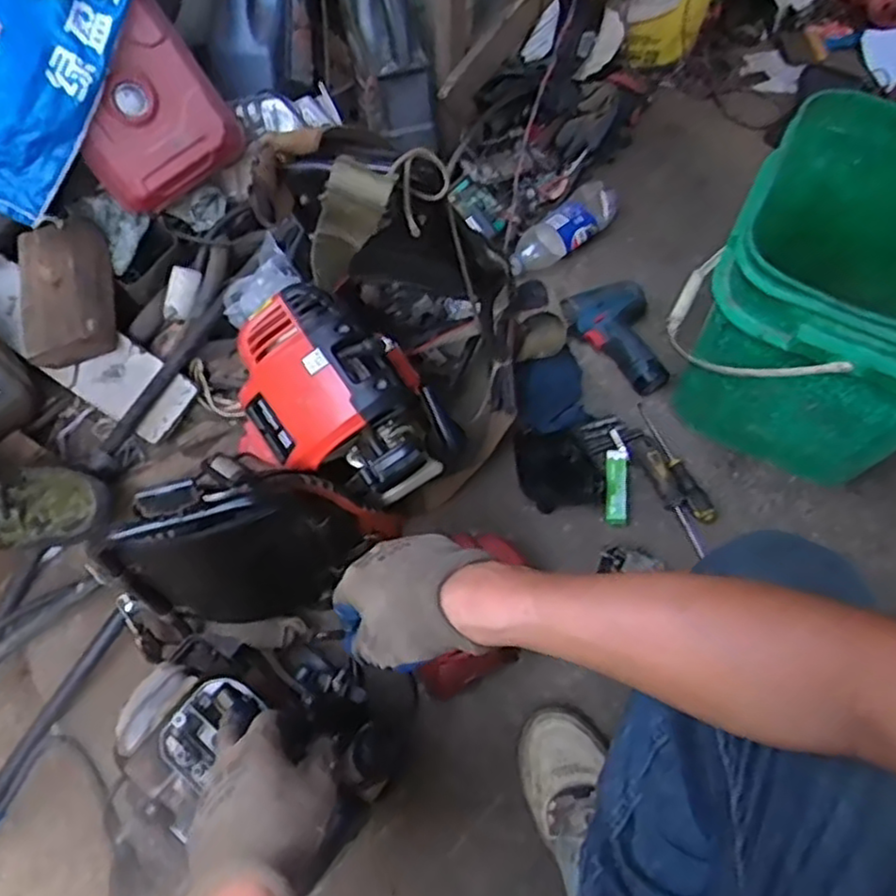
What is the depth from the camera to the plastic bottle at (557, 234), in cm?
113.5
